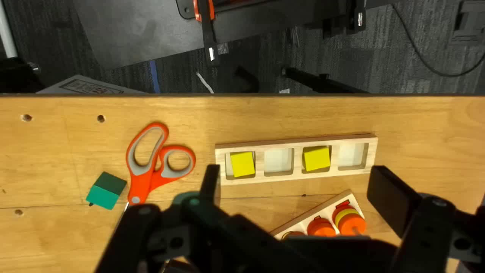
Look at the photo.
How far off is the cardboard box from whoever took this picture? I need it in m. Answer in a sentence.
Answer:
The cardboard box has a depth from the camera of 1.011 meters.
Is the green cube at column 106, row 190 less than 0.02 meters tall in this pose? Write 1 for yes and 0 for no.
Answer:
0
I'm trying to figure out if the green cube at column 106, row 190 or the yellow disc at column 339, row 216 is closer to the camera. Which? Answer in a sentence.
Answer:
Of the green cube at column 106, row 190 and the yellow disc at column 339, row 216, the shallower in depth is the green cube.
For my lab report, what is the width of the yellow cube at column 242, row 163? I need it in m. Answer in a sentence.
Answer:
The estimated width of the yellow cube at column 242, row 163 is 0.028 meters.
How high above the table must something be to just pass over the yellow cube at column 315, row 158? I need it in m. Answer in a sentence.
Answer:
The top of the yellow cube at column 315, row 158 is 0.019 meters above the table.
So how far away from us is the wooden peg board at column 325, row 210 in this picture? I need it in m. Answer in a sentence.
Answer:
From where the picture was taken, the wooden peg board at column 325, row 210 is about 0.400 meters away.
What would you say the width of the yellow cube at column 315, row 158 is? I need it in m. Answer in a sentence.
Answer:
The physical width of the yellow cube at column 315, row 158 comes out to 0.034 meters.
